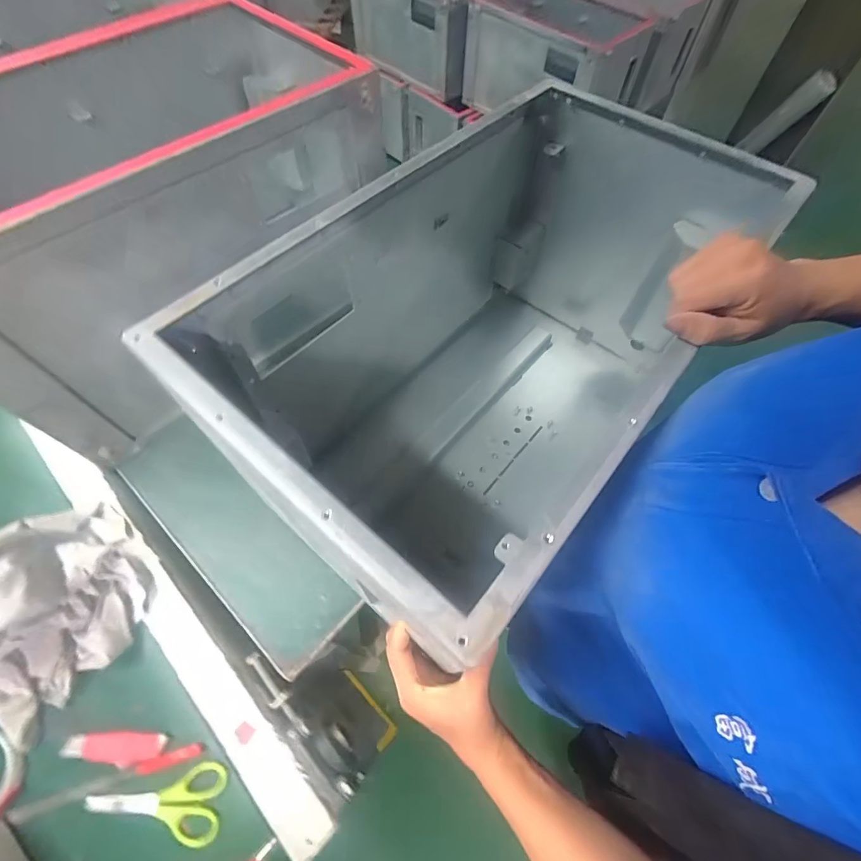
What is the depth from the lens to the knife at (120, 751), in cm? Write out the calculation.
Edges: (61, 749), (165, 749)
Physical size parallel to the image plane ≈ 10.5 cm
Size in the image = 165 − 61 = 104 px
Focal length ≈ 430 px
Distance = focal length × physical size ÷ size in the image = 430 × 10.5 ÷ 104 = 43.4 cm
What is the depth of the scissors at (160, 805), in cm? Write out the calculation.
Edges: (86, 810), (227, 768)
Physical size parallel to the image plane ≈ 14.1 cm
Size in the image = √((227 − 86)² + (810 − 768)²) = 147 px
Distance = focal length × physical size ÷ size in the image = 430 × 14.1 ÷ 147 = 41.2 cm
